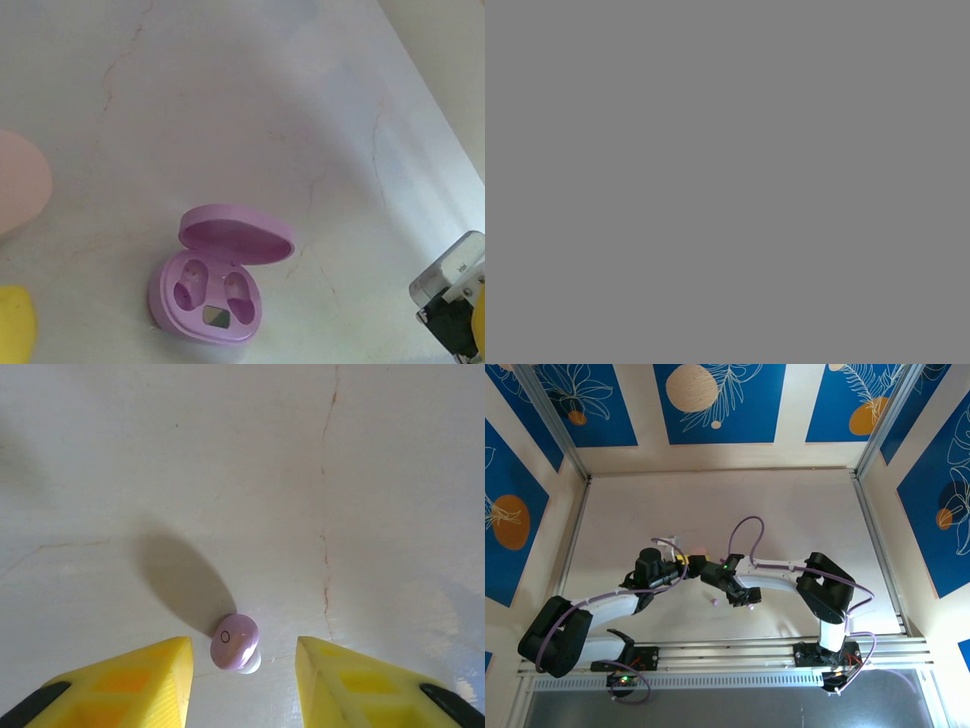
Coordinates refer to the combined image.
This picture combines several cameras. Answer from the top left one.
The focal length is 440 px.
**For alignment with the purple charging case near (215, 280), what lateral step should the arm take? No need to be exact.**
17 mm left

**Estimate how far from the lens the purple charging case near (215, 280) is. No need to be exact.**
210 mm

